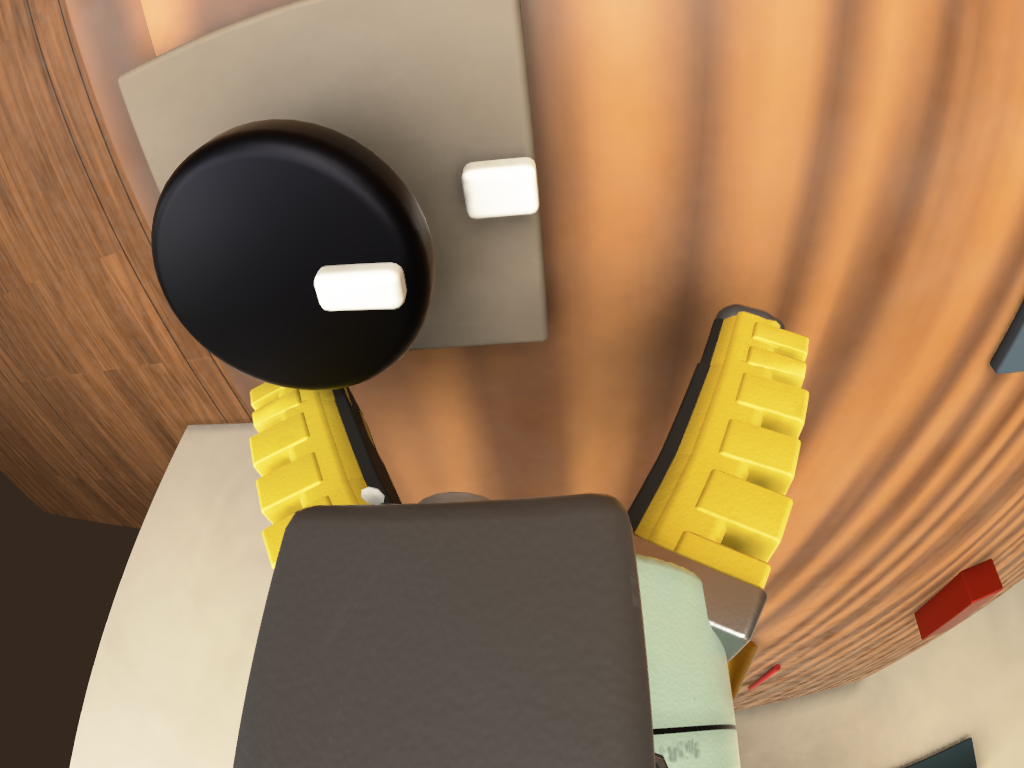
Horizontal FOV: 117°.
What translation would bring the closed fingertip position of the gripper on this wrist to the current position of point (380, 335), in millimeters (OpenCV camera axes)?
(-28, -8, -36)

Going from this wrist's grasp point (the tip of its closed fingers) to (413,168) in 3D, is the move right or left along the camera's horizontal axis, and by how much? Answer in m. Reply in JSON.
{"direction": "left", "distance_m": 0.025}

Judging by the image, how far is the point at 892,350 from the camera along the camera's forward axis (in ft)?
0.499

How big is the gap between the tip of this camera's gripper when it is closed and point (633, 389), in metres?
0.055

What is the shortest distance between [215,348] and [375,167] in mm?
55

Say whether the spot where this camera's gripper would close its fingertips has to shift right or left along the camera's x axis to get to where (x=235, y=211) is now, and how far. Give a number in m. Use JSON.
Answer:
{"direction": "left", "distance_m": 0.051}

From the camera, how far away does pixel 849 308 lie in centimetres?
14.0

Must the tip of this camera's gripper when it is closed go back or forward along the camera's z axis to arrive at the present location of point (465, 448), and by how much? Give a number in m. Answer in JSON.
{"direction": "forward", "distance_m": 0.064}

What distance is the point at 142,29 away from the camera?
0.080 m

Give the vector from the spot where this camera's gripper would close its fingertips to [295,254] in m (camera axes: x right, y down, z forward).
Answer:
(-0.041, -0.021, -0.049)

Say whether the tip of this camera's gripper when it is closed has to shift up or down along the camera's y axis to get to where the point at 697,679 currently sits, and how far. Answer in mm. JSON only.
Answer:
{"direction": "down", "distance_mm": 39}

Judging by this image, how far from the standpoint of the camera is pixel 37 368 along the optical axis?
63.01 inches

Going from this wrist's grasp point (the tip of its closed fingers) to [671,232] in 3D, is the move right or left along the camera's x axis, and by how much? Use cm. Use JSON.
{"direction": "right", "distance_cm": 4.0}

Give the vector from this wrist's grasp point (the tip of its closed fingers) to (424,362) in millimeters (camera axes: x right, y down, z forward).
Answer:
(-32, -6, 32)

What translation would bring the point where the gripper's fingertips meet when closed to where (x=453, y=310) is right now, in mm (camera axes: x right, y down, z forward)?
(-19, -19, 4)

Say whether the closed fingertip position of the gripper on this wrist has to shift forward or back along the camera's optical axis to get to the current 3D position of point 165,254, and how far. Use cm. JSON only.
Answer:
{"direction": "back", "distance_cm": 5.1}

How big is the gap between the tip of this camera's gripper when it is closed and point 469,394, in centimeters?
4.6

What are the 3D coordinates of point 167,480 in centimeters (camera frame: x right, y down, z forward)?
(-134.4, 37.7, 162.1)

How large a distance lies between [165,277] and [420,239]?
0.178 feet

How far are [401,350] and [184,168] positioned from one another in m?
0.055
